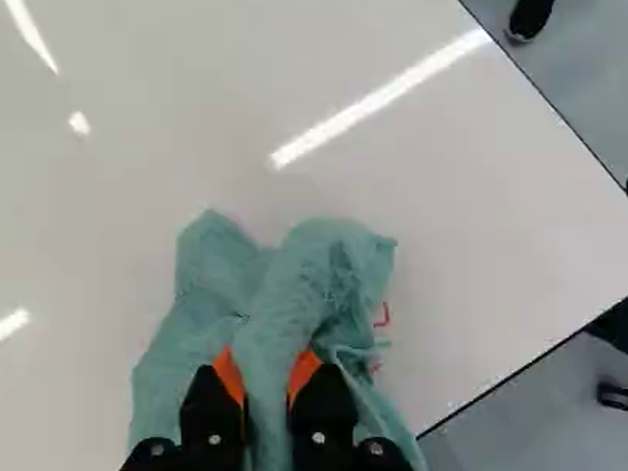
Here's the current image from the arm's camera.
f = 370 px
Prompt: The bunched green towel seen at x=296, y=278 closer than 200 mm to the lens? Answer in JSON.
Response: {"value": true}

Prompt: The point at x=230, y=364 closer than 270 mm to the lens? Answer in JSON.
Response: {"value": true}

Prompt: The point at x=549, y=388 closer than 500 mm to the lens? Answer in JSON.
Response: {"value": false}

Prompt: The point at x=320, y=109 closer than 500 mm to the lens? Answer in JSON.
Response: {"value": true}

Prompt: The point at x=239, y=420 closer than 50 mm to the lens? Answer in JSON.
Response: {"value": false}

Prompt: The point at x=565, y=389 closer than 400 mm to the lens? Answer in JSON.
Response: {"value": false}

